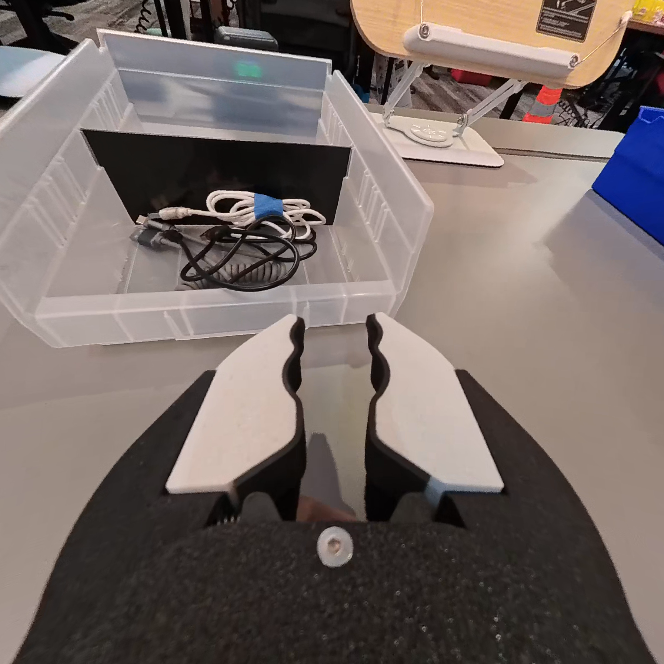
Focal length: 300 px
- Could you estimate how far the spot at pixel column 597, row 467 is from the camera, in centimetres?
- about 18.6 centimetres
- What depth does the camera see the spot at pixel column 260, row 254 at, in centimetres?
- about 25.8 centimetres
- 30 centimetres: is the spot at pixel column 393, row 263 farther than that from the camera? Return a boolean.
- false
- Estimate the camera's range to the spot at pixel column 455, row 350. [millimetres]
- about 233 millimetres
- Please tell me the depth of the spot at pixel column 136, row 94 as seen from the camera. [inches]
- about 12.2 inches
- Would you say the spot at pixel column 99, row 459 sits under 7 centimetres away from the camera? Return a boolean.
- false
